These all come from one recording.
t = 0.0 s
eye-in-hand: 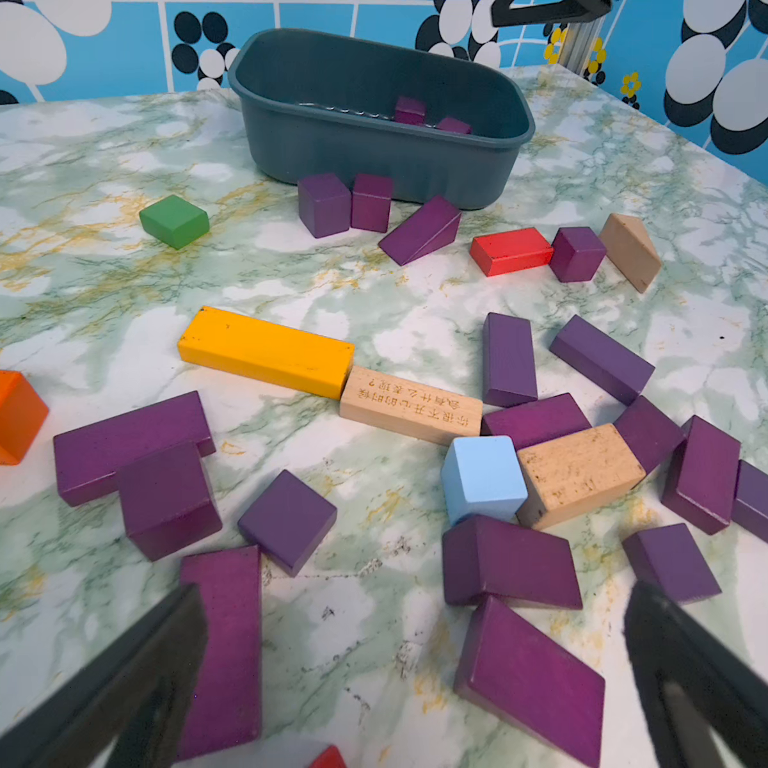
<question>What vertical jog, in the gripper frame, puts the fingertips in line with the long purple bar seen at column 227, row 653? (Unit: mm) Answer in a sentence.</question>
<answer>To bring the jaws onto the long purple bar seen at column 227, row 653 vertically in the wrist view, the gripper should travel 67 mm down.</answer>
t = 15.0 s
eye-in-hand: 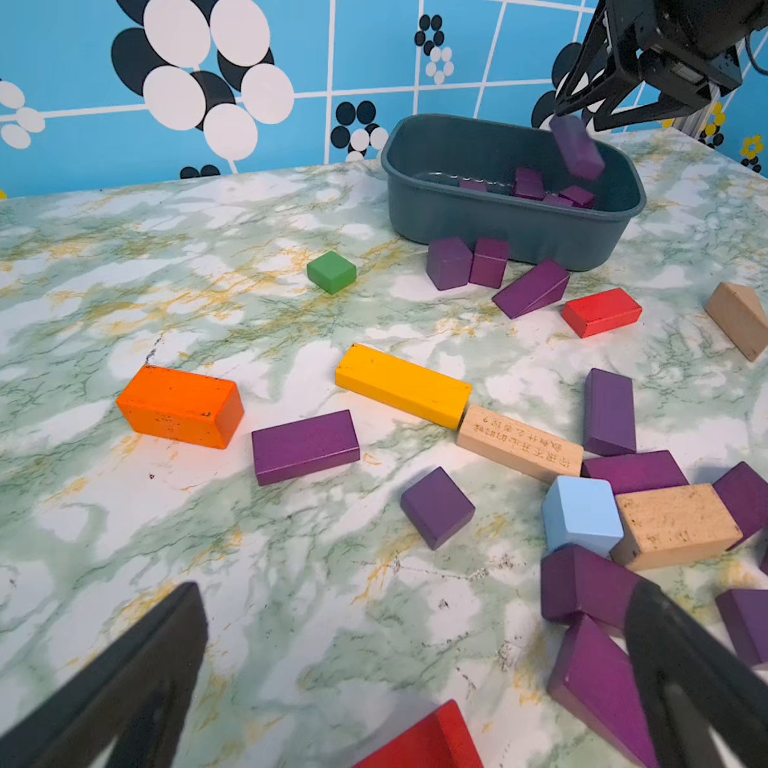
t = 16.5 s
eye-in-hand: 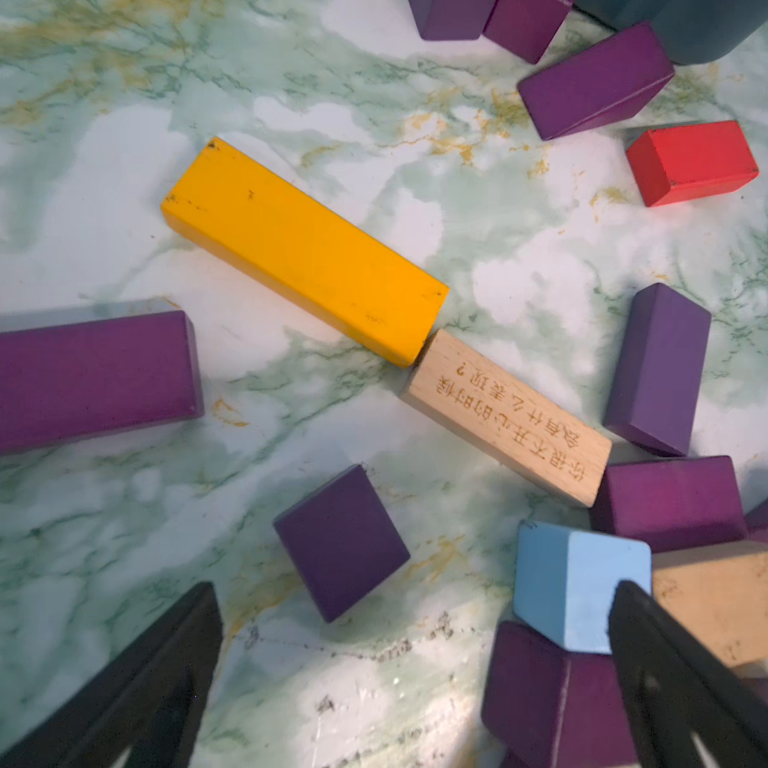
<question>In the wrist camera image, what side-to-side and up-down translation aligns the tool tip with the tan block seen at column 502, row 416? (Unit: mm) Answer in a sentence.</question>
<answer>Lining the jaws up with the tan block seen at column 502, row 416 requires a translation of 33 mm to the right and 5 mm up.</answer>
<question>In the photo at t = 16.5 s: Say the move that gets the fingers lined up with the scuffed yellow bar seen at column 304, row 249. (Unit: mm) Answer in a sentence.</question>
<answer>For the TCP to aim directly at the scuffed yellow bar seen at column 304, row 249, the required in-plane correction is 33 mm to the left and 55 mm up.</answer>
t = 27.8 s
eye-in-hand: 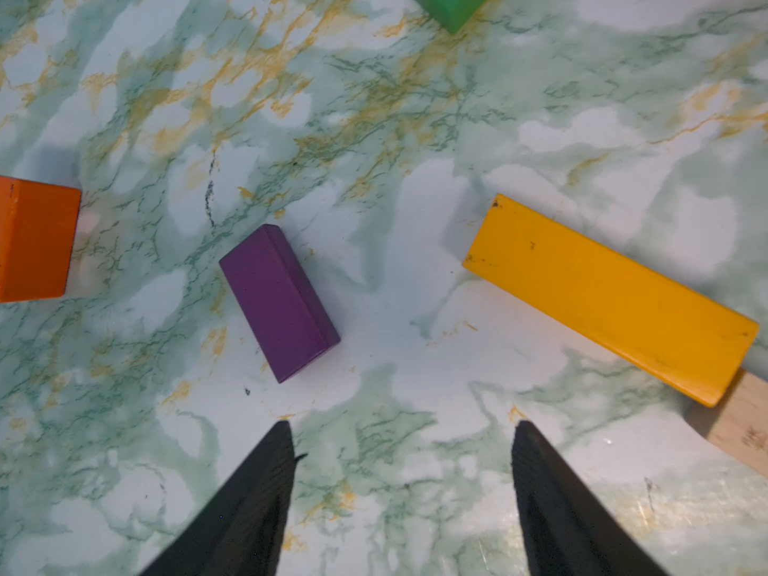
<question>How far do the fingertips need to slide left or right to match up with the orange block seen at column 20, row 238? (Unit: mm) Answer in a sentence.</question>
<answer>For the fingers to line up with the orange block seen at column 20, row 238, the hand should shift 194 mm to the left.</answer>
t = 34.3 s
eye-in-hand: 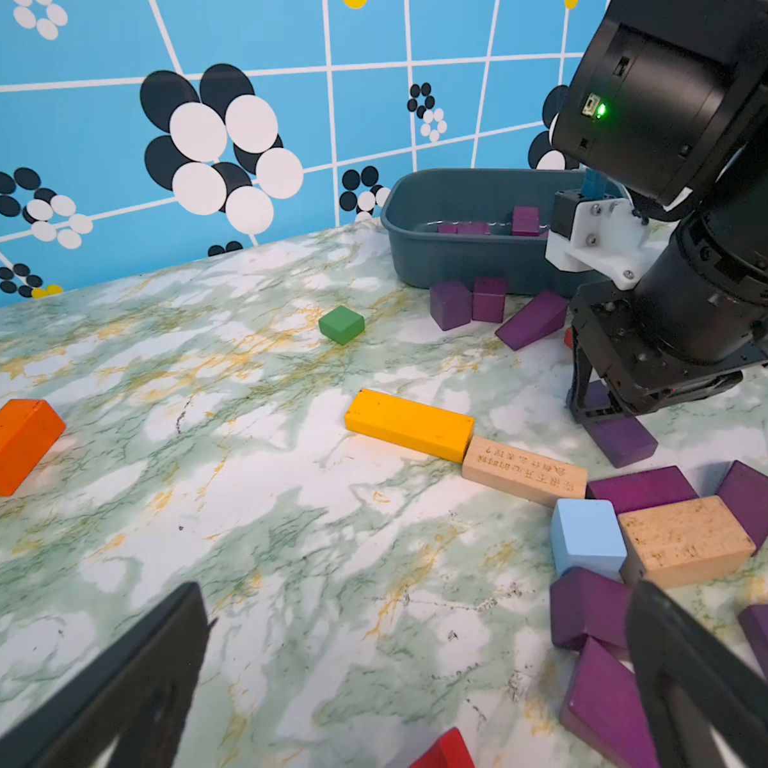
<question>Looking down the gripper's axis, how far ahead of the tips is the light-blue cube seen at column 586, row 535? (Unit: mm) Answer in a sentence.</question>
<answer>Ignoring sideways offset, the light-blue cube seen at column 586, row 535 is ahead of the fingertips along the approach axis by 101 mm.</answer>
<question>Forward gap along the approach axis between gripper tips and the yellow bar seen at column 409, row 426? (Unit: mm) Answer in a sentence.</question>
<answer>The fingertips would draw even with the yellow bar seen at column 409, row 426 after a forward move of 190 mm.</answer>
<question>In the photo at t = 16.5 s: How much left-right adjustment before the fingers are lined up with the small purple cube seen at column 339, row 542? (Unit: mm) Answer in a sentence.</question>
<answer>Lining my fingers up with the small purple cube seen at column 339, row 542 takes a sideways move of 20 mm to the left.</answer>
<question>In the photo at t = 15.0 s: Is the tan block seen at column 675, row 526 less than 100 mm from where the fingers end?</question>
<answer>Nope</answer>
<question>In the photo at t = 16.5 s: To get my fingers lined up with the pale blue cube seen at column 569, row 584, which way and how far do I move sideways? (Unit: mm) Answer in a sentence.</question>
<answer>The lateral move that lines the hand up with the pale blue cube seen at column 569, row 584 is 47 mm to the right.</answer>
